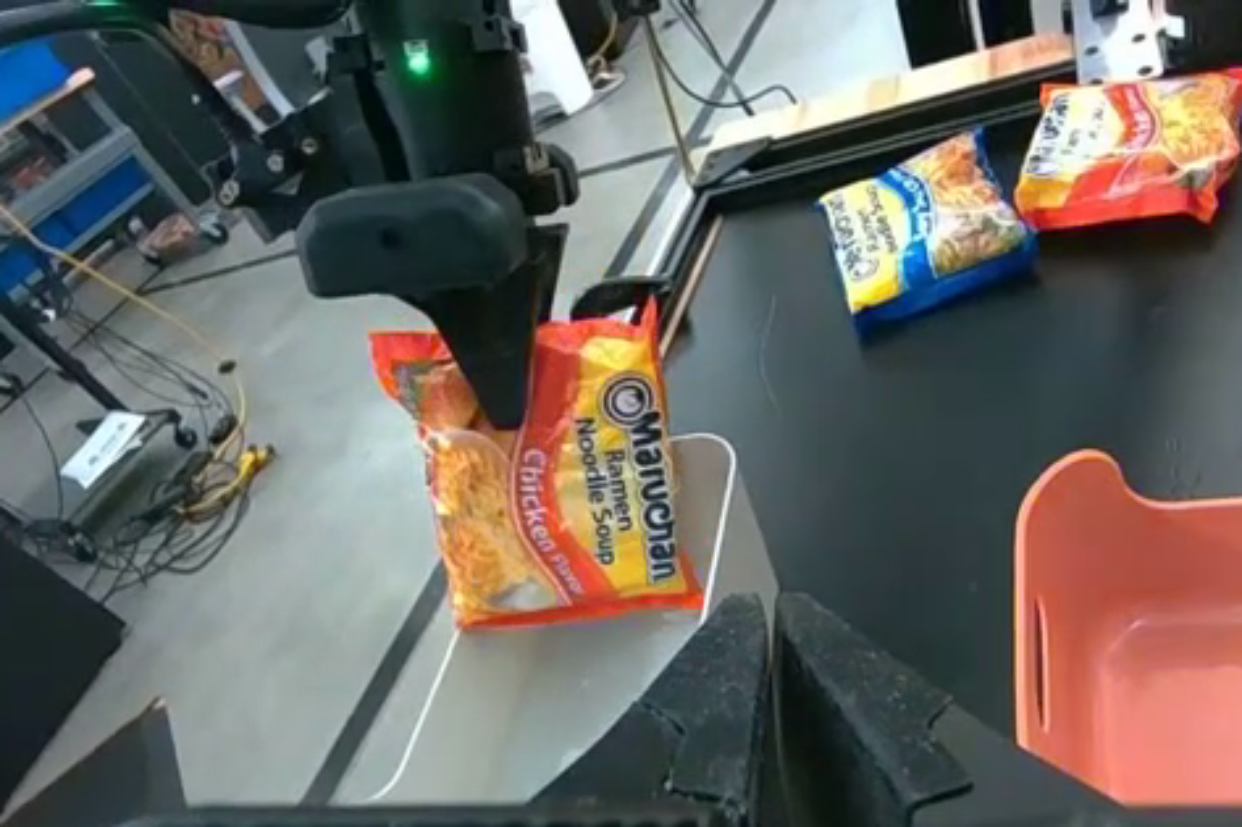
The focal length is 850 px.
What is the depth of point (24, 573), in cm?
213.1
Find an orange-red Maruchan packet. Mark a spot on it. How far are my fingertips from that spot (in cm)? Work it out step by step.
Where the fingertips would meet: at (769, 629), depth ≈ 11.0 cm
Orange-red Maruchan packet: at (552, 489), depth ≈ 33.0 cm
Ahead = object depth - fingertip depth = 33.0 - 11.0 = 22.0 cm
Right of the fingertips ≈ -6.3 cm
Down from the fingertips ≈ -1.5 cm
Total distance = √(ahead² + right² + down²) = √(22.0² + (-6.3)² + (-1.5)²) = 22.9 cm
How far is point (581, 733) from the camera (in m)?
0.385
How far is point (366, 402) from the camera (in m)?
2.755
